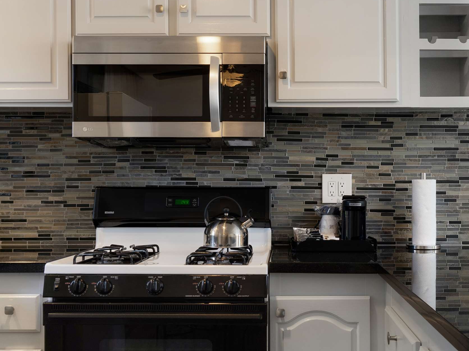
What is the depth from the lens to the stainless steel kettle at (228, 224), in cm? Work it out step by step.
Opposite edges: (227, 196), (227, 247)
True size across the line of sight ≈ 18.6 cm
Size in the image = 247 - 196 = 51 px
Focal length ≈ 580 px
Distance = focal length · true size / size in the image = 580 · 18.6 / 51 = 211.5 cm
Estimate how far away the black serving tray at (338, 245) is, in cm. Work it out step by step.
Opposite edges: (290, 244), (376, 244)
True size across the line of sight ≈ 32.3 cm
Size in the image = 376 - 290 = 86 px
Distance = focal length · true size / size in the image = 580 · 32.3 / 86 = 217.8 cm
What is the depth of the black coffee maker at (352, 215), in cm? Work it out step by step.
Opposite edges: (353, 194), (353, 240)
True size across the line of sight ≈ 17.1 cm
Size in the image = 240 - 194 = 46 px
Distance = focal length · true size / size in the image = 580 · 17.1 / 46 = 215.6 cm
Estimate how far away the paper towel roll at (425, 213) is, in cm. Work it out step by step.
Opposite edges: (423, 176), (423, 249)
True size across the line of sight ≈ 28.4 cm
Size in the image = 249 - 176 = 73 px
Distance = focal length · true size / size in the image = 580 · 28.4 / 73 = 225.6 cm
